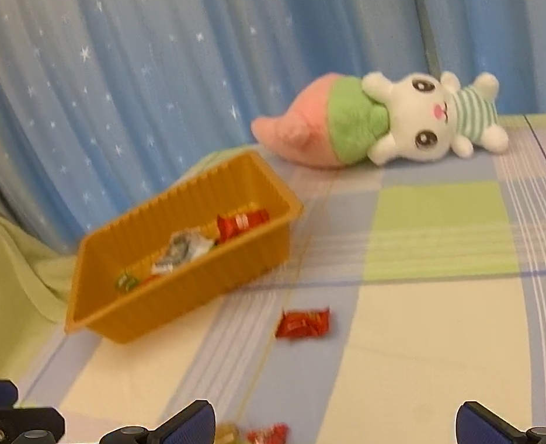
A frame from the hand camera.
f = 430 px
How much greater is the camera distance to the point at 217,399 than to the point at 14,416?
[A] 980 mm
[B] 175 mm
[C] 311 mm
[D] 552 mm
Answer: B
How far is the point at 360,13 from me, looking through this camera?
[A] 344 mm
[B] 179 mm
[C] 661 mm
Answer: C
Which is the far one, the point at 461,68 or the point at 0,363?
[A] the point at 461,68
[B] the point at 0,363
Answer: B
